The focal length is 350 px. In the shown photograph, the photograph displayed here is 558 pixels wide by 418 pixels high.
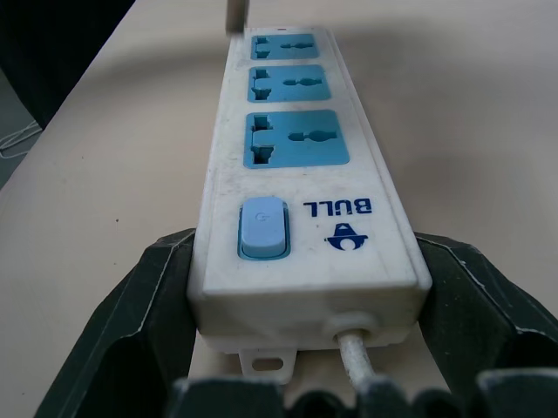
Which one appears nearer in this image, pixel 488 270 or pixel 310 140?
pixel 488 270

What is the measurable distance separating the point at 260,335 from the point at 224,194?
0.125 ft

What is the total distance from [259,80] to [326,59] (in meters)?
0.037

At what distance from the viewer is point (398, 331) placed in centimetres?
8.3

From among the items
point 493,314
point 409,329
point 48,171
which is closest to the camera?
point 493,314

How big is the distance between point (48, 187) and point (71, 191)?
0.045 feet

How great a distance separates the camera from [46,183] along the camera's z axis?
0.162 metres

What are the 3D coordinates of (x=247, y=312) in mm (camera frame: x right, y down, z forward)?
(-6, 23, 77)

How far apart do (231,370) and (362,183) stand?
0.066 metres

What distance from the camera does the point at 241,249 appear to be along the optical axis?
80 millimetres

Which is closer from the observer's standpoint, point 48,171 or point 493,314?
point 493,314

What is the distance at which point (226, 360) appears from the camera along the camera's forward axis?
103mm

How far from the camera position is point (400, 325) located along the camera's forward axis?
8.1 centimetres

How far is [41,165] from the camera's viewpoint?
17.4cm

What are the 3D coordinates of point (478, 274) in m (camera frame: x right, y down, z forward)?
(0.039, 0.013, 0.066)

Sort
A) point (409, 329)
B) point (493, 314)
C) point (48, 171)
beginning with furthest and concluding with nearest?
point (48, 171), point (409, 329), point (493, 314)

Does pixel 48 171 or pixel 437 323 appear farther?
pixel 48 171

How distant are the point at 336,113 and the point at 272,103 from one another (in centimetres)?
2.5

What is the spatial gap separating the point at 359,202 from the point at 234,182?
0.035 meters

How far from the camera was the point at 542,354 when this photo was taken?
0.190ft

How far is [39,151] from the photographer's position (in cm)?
18.2

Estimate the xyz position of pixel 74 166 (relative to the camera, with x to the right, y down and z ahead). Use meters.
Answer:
(-0.100, -0.021, 0.170)

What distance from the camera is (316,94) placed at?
5.25 inches
